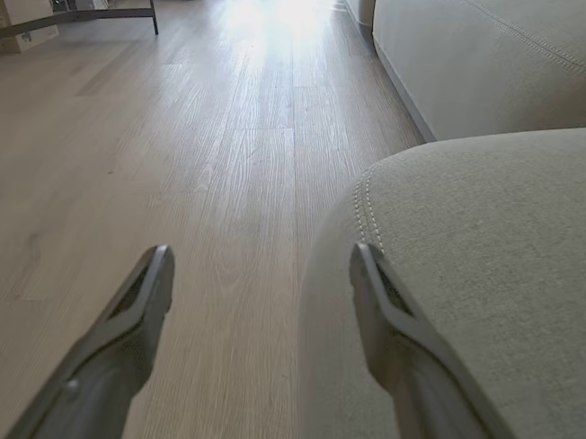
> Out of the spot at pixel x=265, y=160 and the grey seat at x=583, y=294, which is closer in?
The grey seat at x=583, y=294
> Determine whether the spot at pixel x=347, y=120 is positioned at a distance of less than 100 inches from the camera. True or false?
True
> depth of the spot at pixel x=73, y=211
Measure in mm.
About 897 millimetres
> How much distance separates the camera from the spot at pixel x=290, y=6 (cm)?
About 244.4 centimetres
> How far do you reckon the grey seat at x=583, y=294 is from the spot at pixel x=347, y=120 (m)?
About 1.039 metres
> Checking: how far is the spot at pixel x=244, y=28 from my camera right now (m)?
About 2.106 metres
